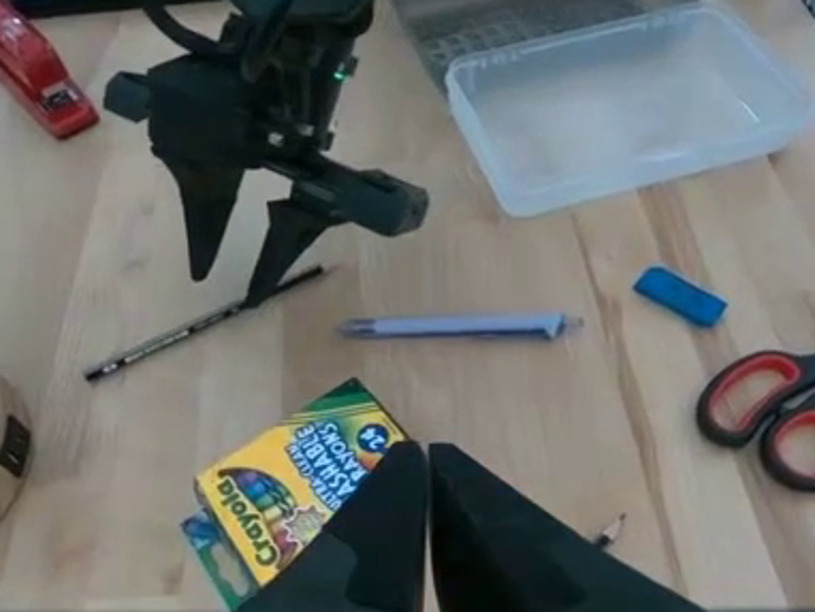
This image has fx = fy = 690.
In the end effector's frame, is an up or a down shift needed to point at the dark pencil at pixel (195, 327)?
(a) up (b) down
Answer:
(b)
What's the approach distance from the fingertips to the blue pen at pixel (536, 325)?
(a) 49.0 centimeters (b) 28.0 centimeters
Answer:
(b)
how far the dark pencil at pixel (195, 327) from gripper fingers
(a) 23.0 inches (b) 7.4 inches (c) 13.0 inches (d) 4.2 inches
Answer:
(c)
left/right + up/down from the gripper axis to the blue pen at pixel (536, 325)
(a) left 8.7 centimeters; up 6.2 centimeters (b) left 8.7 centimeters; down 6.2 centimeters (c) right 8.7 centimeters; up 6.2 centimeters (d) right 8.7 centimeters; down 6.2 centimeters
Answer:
(d)
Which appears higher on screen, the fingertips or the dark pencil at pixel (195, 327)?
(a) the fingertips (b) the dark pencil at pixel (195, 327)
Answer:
(b)
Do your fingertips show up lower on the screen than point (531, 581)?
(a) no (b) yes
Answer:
(a)
